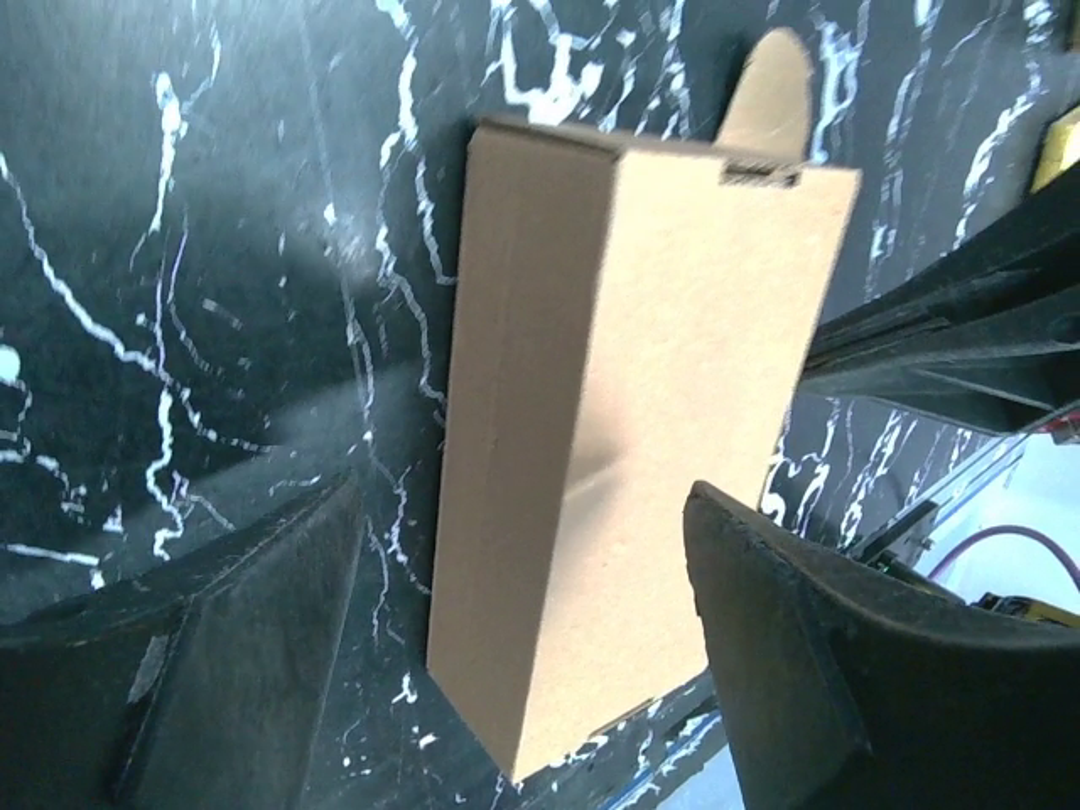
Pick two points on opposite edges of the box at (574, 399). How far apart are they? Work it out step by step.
Actual span ≈ 10.0 cm
Edge pixels: (450, 389), (782, 417)
Apparent span = √((782 − 450)² + (417 − 389)²) = 333 px
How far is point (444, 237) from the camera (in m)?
0.167
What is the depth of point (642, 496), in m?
0.173
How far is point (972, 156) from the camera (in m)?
0.328
